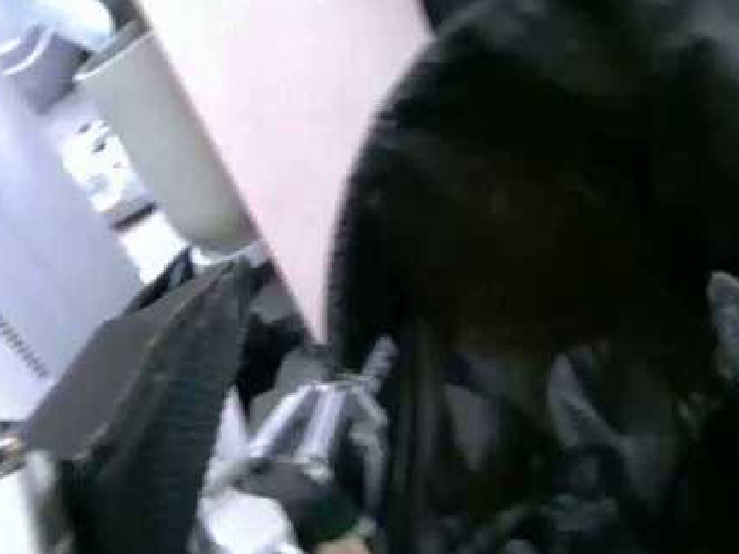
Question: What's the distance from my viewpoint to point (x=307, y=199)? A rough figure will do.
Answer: around 85 cm

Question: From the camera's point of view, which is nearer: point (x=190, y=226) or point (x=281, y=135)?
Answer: point (x=281, y=135)

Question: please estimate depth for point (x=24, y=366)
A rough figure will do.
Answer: around 121 cm

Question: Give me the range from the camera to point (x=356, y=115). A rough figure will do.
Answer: around 72 cm

